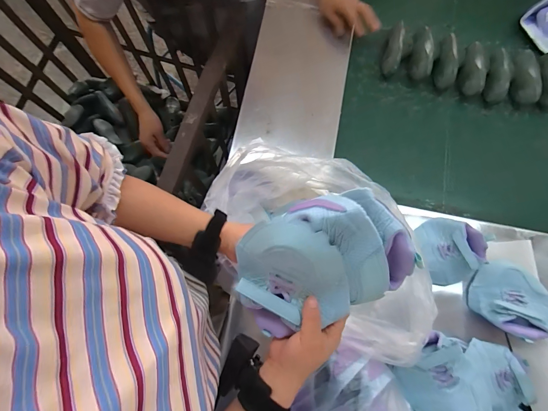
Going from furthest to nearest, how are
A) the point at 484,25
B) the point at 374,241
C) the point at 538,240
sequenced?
the point at 484,25
the point at 538,240
the point at 374,241

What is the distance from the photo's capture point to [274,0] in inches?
30.46

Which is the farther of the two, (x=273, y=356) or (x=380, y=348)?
(x=380, y=348)

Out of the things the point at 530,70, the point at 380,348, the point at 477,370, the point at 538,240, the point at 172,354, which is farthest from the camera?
the point at 530,70

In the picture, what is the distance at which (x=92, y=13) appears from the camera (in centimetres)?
67.4

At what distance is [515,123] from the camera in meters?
0.774

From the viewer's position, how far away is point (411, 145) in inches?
29.37

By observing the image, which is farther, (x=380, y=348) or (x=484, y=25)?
(x=484, y=25)

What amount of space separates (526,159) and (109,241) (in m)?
0.963

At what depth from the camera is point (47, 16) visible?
0.928 meters

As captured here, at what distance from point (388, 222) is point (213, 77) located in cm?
52.1

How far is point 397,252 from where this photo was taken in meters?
0.321

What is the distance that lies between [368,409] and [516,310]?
40.3 cm

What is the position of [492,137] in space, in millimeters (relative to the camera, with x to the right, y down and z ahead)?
(577, -181, 761)

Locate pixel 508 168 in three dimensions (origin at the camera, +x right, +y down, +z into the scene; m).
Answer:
(0.609, -0.096, 0.748)

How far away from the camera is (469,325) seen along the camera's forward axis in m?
0.616

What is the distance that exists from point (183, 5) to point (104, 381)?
3.020 feet

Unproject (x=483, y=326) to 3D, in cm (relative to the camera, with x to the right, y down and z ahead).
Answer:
(44.4, 25.6, 60.8)

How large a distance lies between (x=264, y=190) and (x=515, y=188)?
659mm

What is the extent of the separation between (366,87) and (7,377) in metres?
0.830

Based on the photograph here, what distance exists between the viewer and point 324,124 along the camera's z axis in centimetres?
71.3

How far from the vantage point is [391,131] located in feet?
2.430

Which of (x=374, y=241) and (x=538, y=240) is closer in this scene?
(x=374, y=241)
